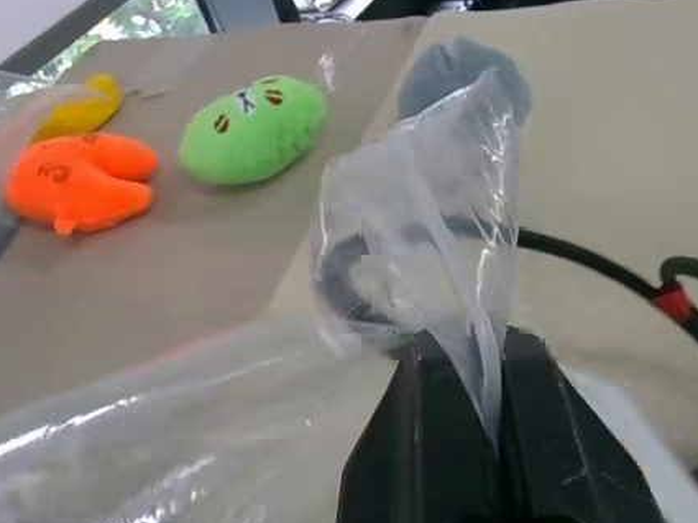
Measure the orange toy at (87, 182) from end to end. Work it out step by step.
Actual span ~ 9.2 cm
Edges: (5, 193), (150, 175)
Span in the image = sqrt((150 - 5)**2 + (193 - 175)**2) = 146 px
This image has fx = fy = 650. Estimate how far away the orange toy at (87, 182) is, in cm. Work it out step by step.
Depth = focal length * actual span / span in the image = 650 * 9.2 / 146 = 41.0 cm
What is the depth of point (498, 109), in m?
0.120
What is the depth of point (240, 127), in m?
0.390
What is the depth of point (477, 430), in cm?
7.0
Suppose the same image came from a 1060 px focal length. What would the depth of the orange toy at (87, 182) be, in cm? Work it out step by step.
Depth = focal length * actual span / span in the image = 1060 * 9.2 / 146 = 66.8 cm
